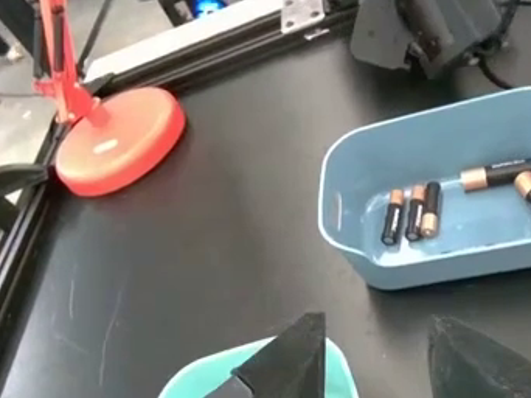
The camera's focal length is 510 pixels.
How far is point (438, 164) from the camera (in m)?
0.342
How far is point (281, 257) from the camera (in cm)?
38.2
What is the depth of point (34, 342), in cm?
41.8
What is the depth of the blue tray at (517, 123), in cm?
31.9
